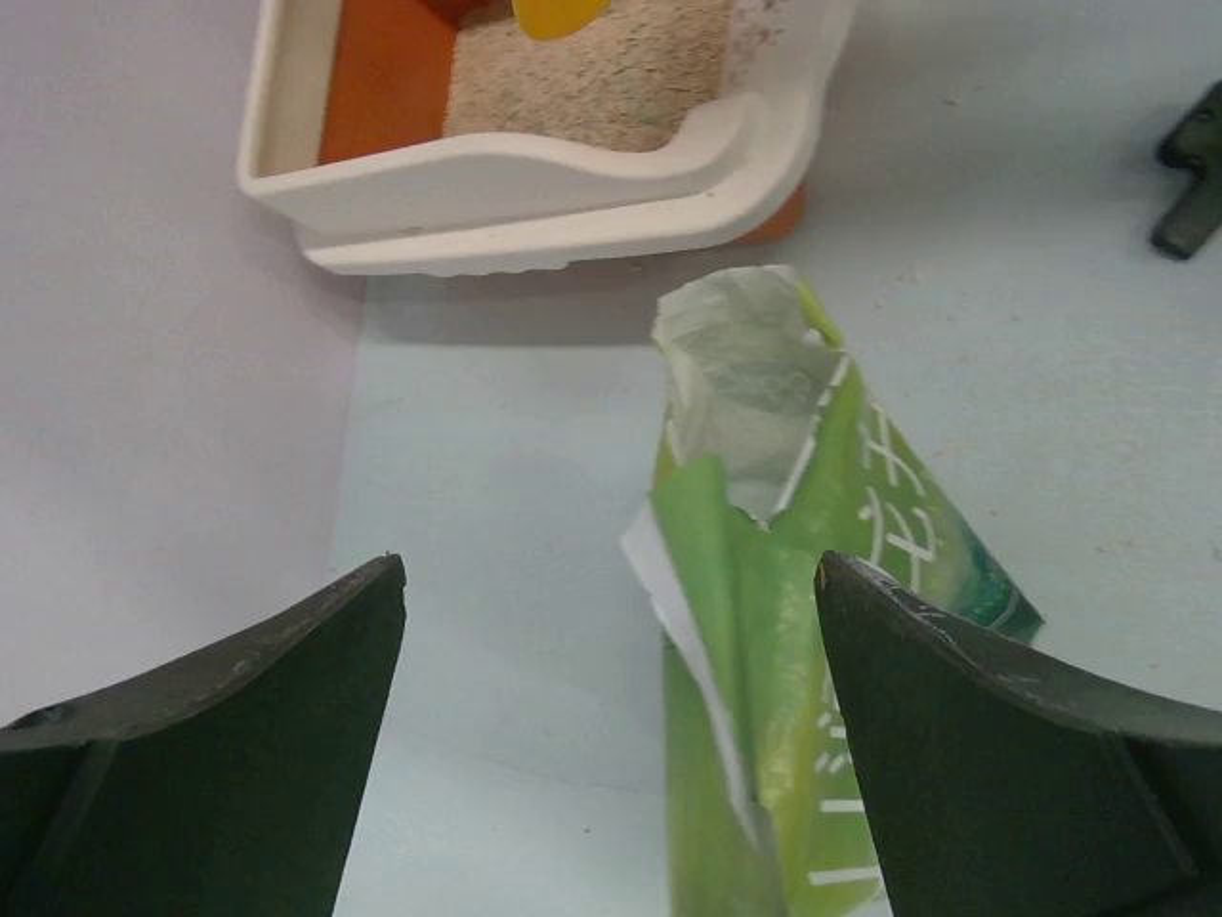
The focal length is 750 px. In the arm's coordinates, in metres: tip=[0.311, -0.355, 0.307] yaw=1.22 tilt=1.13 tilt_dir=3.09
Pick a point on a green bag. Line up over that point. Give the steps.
Green bag: at (778, 497)
Where the gripper would land: (673, 556)
Error right in the picture ≈ 0.003 m
Error up in the picture ≈ 0.018 m
Picture right, in the arm's axes = (cos(yaw), sin(yaw)) = (cos(1.22), sin(1.22)) = (0.344, 0.939)
Picture up, in the arm's axes = (-sin(yaw), cos(yaw)) = (-0.939, 0.344)
Move = error right * picture right + error up * picture up = 0.003 * (0.344, 0.939) + 0.018 * (-0.939, 0.344) = (-0.016, 0.009) m
Goal = tip + move = (0.311, -0.355) + (-0.016, 0.009) = (0.295, -0.346) m
Distance to move = sqrt((-0.016)^2 + 0.009^2) = 0.018 m
Already lined up (within 0.02 m)? 0.018 < 0.02, so yes
